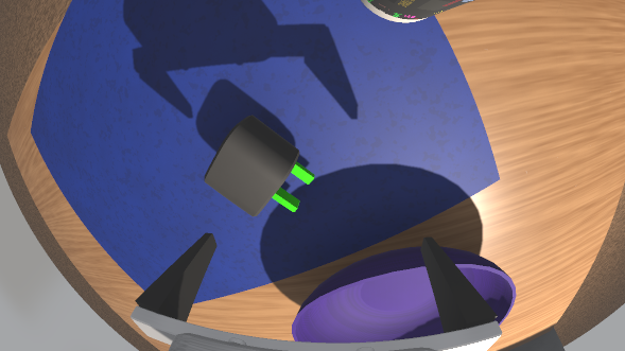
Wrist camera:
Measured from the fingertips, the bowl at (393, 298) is 6.1 inches away.
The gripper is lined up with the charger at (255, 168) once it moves 1.2 inches to the left and 1.0 inches up.
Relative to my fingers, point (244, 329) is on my left.
